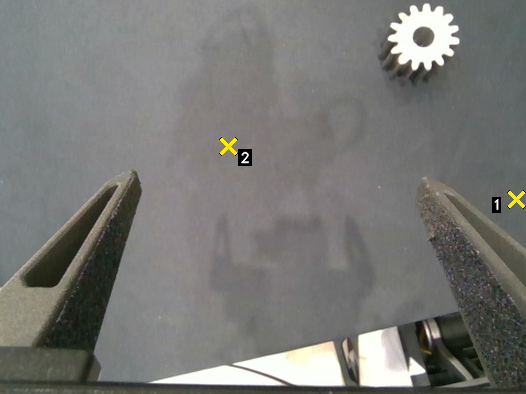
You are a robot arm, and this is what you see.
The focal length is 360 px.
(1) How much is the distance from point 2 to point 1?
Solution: 9.4 inches.
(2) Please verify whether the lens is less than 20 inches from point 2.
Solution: Yep.
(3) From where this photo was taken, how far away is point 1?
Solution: 11.5 inches.
